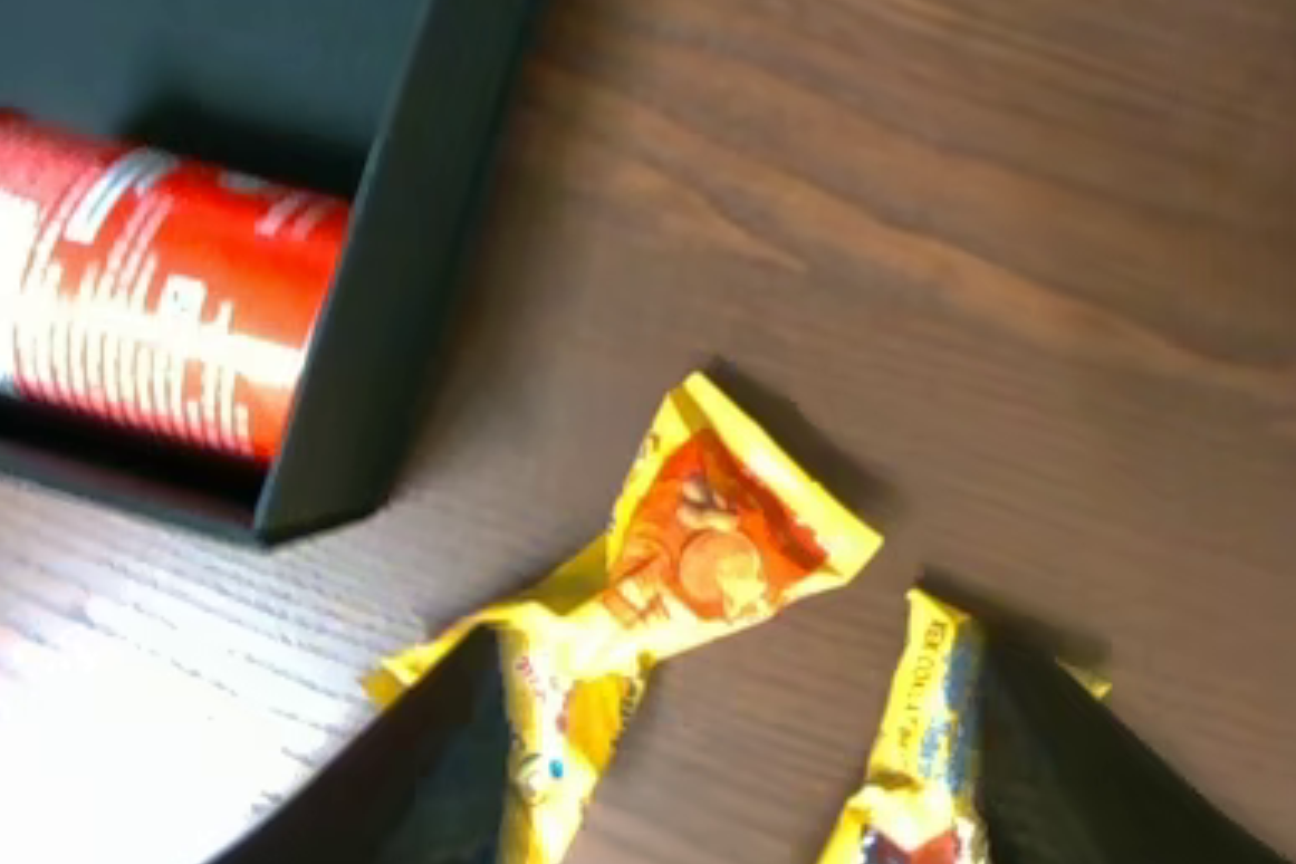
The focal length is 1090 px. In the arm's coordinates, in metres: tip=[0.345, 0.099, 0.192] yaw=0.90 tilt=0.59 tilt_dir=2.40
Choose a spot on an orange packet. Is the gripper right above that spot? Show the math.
Orange packet: at (684, 540)
Spot straight below the gripper: (696, 561)
Offset right in the picture ≈ -0.002 m
Offset up in the picture ≈ 0.005 m
Picture right, in the arm's axes = (cos(yaw), sin(yaw)) = (cos(0.90), sin(0.90)) = (0.622, 0.783)
Picture up, in the arm's axes = (-sin(yaw), cos(yaw)) = (-0.783, 0.622)
Move = offset right * picture right + offset up * picture up = -0.002 * (0.622, 0.783) + 0.005 * (-0.783, 0.622) = (-0.005, 0.002) m
Goal = tip + move = (0.345, 0.099) + (-0.005, 0.002) = (0.340, 0.101) m
Length of the move = sqrt((-0.005)^2 + 0.002^2) = 0.005 m
Lined up (within 0.02 m)? 0.005 < 0.02, so yes
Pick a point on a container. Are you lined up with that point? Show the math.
Container: at (453, 142)
Spot straight below the gripper: (696, 561)
Offset right in the picture ≈ -0.060 m
Offset up in the picture ≈ 0.100 m
Picture right, in the arm's axes = (cos(yaw), sin(yaw)) = (cos(0.90), sin(0.90)) = (0.622, 0.783)
Picture up, in the arm's axes = (-sin(yaw), cos(yaw)) = (-0.783, 0.622)
Move = offset right * picture right + offset up * picture up = -0.060 * (0.622, 0.783) + 0.100 * (-0.783, 0.622) = (-0.116, 0.015) m
Goal = tip + move = (0.345, 0.099) + (-0.116, 0.015) = (0.229, 0.114) m
Length of the move = sqrt((-0.116)^2 + 0.015^2) = 0.117 m
Lined up (within 0.02 m)? 0.117 >= 0.02, so no
